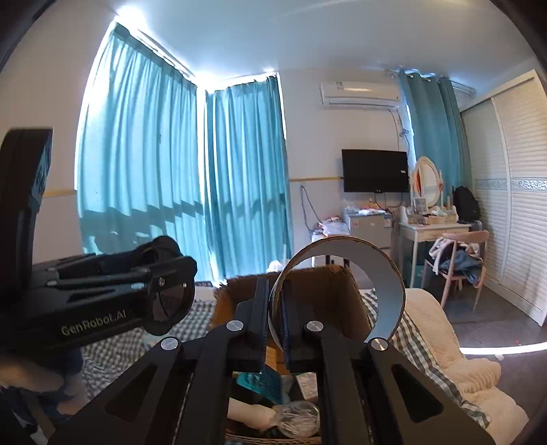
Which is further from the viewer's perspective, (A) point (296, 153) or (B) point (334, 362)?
(A) point (296, 153)

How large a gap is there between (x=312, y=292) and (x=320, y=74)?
248.2 centimetres

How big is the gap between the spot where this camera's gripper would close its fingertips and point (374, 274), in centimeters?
7.5

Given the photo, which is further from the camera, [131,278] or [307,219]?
[307,219]

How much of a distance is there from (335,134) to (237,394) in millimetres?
2270

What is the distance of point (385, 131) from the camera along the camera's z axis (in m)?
1.886

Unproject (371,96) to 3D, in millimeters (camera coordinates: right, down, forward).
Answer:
(1042, -1398, 1729)

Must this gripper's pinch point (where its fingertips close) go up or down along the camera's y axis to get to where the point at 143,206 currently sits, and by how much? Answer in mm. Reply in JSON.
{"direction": "up", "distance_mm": 203}

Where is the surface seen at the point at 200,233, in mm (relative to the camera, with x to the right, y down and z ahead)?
(-795, 49, 2247)

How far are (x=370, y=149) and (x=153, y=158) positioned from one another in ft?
6.759

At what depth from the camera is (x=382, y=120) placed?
6.139 ft

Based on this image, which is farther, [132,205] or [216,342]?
[132,205]

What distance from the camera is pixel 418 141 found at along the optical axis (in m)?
1.783

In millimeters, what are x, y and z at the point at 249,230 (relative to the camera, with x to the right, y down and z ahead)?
(-263, 15, 2404)

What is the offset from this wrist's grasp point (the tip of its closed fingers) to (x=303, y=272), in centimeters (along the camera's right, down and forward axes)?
(5.3, 4.1, 24.1)

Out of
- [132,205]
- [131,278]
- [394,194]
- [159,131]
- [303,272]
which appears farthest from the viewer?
[394,194]

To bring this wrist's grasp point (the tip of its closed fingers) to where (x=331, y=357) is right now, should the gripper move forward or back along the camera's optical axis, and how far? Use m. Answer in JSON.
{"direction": "back", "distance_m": 0.066}

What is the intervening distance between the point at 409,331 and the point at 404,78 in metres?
2.724

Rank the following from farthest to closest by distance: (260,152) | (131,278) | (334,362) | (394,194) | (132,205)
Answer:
(260,152) → (394,194) → (132,205) → (131,278) → (334,362)

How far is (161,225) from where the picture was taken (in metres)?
1.508

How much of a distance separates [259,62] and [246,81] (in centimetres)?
37.7

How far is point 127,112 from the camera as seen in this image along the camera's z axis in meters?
1.061

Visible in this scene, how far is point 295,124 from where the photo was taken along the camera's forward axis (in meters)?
2.074

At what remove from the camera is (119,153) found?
105.6 cm

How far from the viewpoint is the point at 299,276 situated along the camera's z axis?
0.372 meters

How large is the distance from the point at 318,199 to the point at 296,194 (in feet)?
0.755

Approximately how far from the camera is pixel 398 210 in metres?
1.942
